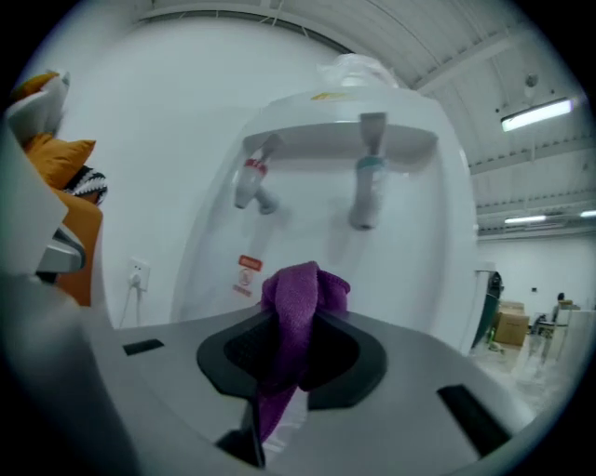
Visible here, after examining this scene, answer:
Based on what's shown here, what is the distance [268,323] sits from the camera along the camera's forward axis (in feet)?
0.26

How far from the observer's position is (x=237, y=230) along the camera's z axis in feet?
0.57

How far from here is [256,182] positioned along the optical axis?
4.97 inches

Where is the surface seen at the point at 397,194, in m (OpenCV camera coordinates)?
(0.099, -0.041, 0.121)

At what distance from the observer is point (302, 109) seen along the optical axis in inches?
5.91

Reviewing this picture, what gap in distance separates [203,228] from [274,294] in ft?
0.43

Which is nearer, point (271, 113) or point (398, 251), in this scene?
point (398, 251)

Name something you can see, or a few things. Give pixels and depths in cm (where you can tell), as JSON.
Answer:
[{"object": "white water dispenser", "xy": [419, 243]}, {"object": "purple cloth", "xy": [300, 297], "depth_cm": 8.7}]

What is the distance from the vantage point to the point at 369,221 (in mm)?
81

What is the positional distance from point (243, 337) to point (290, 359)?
4.1 centimetres

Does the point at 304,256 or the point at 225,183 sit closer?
the point at 304,256

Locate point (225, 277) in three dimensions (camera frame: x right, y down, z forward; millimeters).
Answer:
(-91, 52, 161)

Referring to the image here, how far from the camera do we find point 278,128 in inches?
6.00

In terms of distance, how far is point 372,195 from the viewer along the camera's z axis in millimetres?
79

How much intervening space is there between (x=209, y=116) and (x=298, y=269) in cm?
50.8

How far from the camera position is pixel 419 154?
4.31 inches

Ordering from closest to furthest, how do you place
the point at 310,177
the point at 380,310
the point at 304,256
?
the point at 380,310
the point at 304,256
the point at 310,177

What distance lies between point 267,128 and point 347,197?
14.3 centimetres
